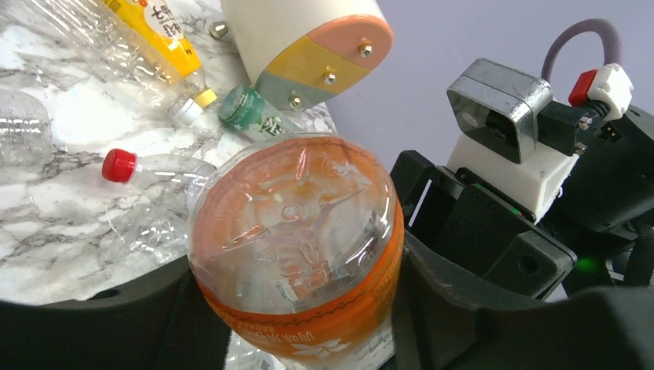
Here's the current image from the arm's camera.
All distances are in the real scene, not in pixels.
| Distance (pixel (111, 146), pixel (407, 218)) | 327 mm |
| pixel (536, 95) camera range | 144 mm |
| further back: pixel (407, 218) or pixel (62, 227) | Pixel (62, 227) |
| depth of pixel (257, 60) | 498 mm |
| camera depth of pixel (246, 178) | 107 mm |
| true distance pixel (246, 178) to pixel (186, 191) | 339 mm |
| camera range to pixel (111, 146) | 357 mm |
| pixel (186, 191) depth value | 411 mm |
